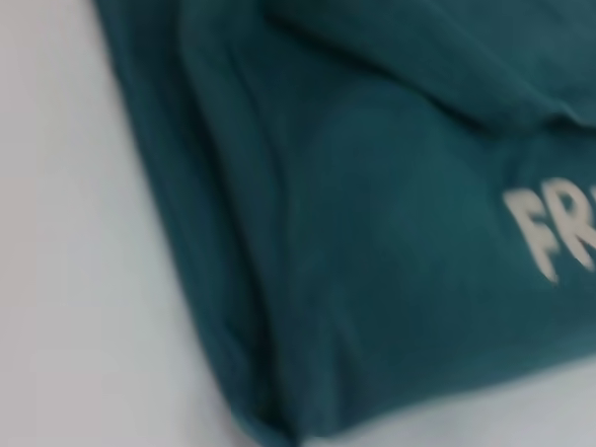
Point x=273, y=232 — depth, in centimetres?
approx. 26.5 cm
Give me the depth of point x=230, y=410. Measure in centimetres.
approx. 22.9 cm
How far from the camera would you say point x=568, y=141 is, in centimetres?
approx. 37.2 cm
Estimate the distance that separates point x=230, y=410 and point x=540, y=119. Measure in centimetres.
approx. 24.9 cm
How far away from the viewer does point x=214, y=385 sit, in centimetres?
approx. 23.0 cm
